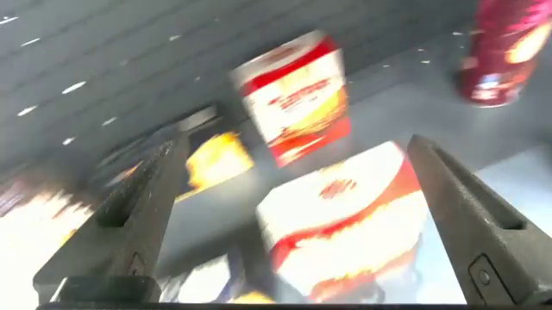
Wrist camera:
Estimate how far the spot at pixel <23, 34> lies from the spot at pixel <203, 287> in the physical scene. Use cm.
26.3 centimeters
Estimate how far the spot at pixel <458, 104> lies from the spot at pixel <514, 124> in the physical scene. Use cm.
6.3 centimeters
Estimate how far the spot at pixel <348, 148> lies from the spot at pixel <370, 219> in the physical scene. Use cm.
21.0 centimeters
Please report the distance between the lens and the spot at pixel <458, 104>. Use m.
0.360 meters
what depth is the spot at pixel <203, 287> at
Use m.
0.208 meters
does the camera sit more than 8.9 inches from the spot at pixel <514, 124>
Yes
